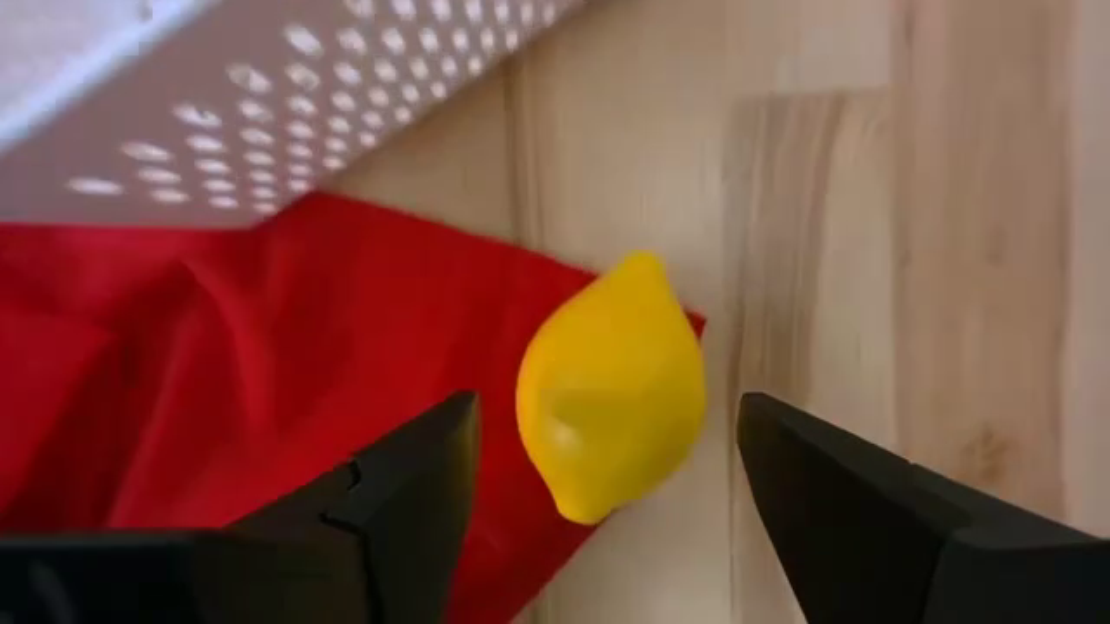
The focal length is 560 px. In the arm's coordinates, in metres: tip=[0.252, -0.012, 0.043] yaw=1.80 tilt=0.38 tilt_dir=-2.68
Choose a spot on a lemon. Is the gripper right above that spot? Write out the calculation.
Lemon: pixel (611, 411)
Spot straight below the gripper: (612, 407)
Offset right in the image ≈ 0.000 m
Offset up in the image ≈ -0.001 m
Image right, in the arm's axes = (cos(yaw), sin(yaw)) = (cos(1.80), sin(1.80)) = (-0.227, 0.974)
Image up, in the arm's axes = (-sin(yaw), cos(yaw)) = (-0.974, -0.227)
Move = offset right × image right + offset up × image up = 0.000 × (-0.227, 0.974) + (-0.001) × (-0.974, -0.227) = (0.001, 0.000) m
New position = tip + move = (0.252, -0.012) + (0.001, 0.000) = (0.253, -0.012) m
Length of the move = √(0.001² + 0.000²) = 0.001 m
Lined up (within 0.02 m)? 0.001 < 0.02, so yes
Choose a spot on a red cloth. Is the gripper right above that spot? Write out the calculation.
Red cloth: pixel (207, 382)
Spot straight below the gripper: (612, 407)
Offset right in the image ≈ -0.114 m
Offset up in the image ≈ 0.002 m
Image right, in the arm's axes = (cos(yaw), sin(yaw)) = (cos(1.80), sin(1.80)) = (-0.227, 0.974)
Image up, in the arm's axes = (-sin(yaw), cos(yaw)) = (-0.974, -0.227)
Move = offset right × image right + offset up × image up = -0.114 × (-0.227, 0.974) + 0.002 × (-0.974, -0.227) = (0.024, -0.111) m
New position = tip + move = (0.252, -0.012) + (0.024, -0.111) = (0.276, -0.123) m
Length of the move = √(0.024² + (-0.111)²) = 0.114 m
Lined up (within 0.02 m)? 0.114 ≥ 0.02, so no
